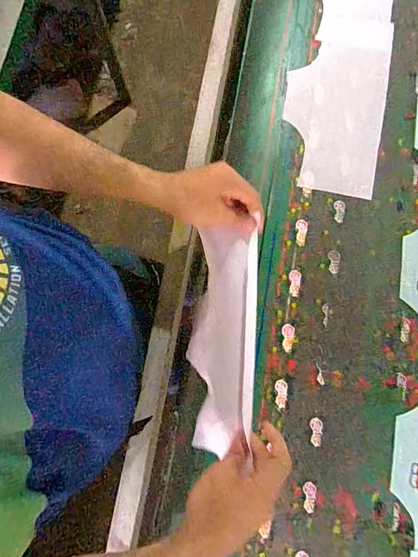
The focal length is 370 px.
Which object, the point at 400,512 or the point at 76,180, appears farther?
the point at 400,512

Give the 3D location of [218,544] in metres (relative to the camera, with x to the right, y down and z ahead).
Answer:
(0.008, 0.261, 0.394)

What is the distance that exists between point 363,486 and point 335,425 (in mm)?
76

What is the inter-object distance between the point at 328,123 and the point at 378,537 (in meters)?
0.575

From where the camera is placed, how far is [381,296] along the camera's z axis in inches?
21.39

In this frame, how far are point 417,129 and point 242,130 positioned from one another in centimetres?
27.6

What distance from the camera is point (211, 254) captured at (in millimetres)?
510

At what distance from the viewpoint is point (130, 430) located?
1.601ft

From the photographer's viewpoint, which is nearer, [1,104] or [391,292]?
[1,104]

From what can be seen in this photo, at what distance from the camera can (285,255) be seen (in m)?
0.546

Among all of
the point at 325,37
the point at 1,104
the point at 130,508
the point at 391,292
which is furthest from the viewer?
the point at 325,37

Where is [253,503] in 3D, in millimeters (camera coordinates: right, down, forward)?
(45, 233, 413)

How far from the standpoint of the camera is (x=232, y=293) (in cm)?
51.4

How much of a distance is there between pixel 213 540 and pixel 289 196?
43.7cm

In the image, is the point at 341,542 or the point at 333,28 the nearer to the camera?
the point at 341,542

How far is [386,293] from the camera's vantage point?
0.543m

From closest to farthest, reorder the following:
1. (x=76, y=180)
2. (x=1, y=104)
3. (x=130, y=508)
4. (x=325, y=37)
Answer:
1. (x=1, y=104)
2. (x=76, y=180)
3. (x=130, y=508)
4. (x=325, y=37)

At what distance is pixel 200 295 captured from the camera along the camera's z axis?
53.4 cm

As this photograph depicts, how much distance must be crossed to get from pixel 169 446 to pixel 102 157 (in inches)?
15.08

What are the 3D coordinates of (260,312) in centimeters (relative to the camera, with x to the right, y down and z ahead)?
(7.2, 4.3, 53.2)

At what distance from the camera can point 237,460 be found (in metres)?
0.442

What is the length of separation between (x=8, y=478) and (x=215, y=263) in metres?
0.340

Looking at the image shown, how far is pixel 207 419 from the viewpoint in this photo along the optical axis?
51.4 cm
